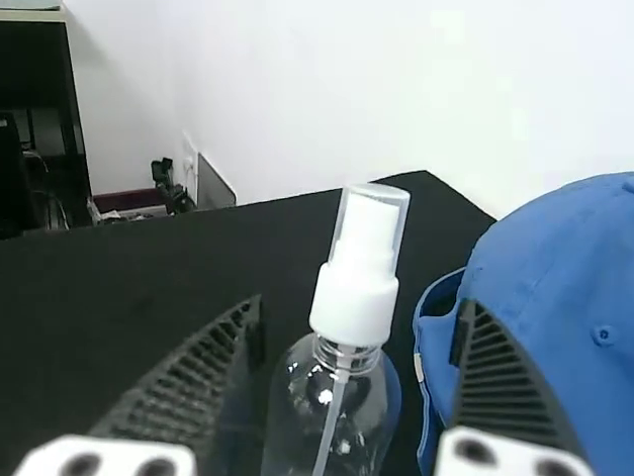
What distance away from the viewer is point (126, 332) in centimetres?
25.6

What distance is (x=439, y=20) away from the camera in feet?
1.495

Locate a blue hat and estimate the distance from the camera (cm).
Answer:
(561, 328), 17.5 cm

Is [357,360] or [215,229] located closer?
[357,360]

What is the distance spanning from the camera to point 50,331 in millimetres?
249

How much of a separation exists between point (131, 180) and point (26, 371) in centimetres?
136.7

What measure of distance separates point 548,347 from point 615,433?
3.6 cm

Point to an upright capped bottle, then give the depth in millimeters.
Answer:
[345, 398], 129 millimeters

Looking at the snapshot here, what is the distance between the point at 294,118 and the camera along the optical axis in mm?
720

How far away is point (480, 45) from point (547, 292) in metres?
0.324

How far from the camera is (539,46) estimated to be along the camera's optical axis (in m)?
0.382

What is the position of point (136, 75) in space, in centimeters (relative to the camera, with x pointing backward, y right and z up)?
(-132.5, -52.5, 47.2)

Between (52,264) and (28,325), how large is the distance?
0.055 m

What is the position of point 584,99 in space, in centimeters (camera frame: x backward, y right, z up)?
(-35.6, 20.7, 10.7)

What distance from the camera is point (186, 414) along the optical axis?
0.088m

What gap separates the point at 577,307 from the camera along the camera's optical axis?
0.176 meters

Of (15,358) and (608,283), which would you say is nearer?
(608,283)

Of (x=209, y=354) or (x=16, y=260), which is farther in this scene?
(x=16, y=260)

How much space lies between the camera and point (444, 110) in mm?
469
